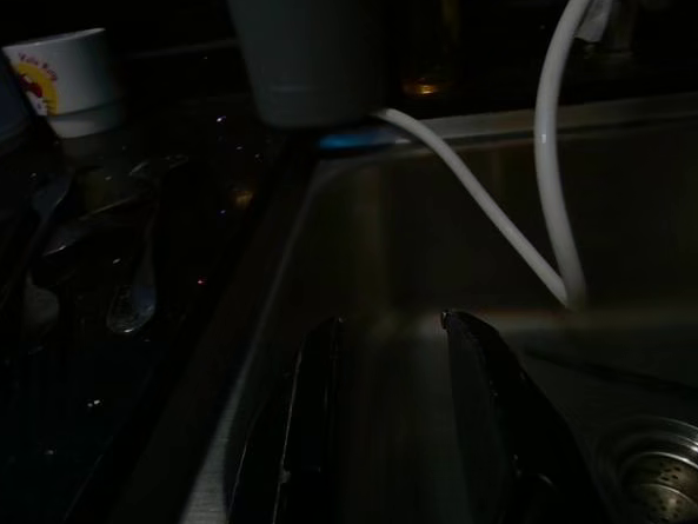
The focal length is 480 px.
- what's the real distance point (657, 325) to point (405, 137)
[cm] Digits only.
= 29.0
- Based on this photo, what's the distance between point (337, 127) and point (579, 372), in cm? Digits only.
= 29.9
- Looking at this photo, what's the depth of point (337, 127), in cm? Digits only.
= 38.3
